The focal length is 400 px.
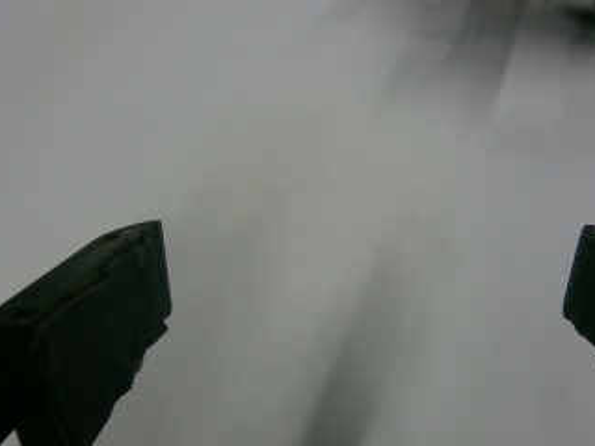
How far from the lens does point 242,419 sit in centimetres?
15.6

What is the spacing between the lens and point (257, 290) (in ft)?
0.595

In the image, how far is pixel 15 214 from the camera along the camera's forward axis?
193mm

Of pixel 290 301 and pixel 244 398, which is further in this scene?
pixel 290 301

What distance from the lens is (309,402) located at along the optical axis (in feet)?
0.524

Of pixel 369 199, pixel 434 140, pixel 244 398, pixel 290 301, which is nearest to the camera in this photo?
pixel 244 398

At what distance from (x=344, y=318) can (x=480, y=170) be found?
120mm

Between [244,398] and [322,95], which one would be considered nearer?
[244,398]

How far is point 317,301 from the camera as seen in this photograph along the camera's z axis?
0.592 feet

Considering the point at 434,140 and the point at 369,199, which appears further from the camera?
the point at 434,140

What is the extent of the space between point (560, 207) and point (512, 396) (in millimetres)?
112

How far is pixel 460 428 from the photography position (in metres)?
0.157

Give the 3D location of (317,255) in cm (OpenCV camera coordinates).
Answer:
(1.0, 1.5, 19.2)

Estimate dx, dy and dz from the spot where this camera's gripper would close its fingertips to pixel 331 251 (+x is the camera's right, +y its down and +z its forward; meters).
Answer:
(-0.002, 0.007, 0.082)

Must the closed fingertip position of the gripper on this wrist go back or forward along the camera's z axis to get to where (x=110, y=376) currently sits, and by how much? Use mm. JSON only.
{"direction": "back", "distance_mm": 41}

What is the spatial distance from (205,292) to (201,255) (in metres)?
0.018

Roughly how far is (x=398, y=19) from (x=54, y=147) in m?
0.238

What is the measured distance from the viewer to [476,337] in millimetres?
176

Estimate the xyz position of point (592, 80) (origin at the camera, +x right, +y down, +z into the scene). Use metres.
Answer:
(0.210, -0.101, 0.269)

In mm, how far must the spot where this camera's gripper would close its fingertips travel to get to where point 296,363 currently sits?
78

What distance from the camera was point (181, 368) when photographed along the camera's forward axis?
164mm

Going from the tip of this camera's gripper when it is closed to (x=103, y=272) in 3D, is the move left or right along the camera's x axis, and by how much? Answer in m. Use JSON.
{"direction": "left", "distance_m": 0.052}

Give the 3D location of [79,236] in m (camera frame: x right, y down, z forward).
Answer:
(-0.098, 0.006, 0.189)

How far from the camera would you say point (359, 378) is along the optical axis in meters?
0.165

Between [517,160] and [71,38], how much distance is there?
0.279 meters

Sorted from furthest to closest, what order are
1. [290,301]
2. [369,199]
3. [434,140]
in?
[434,140] > [369,199] > [290,301]

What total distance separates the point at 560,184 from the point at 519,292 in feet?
0.260
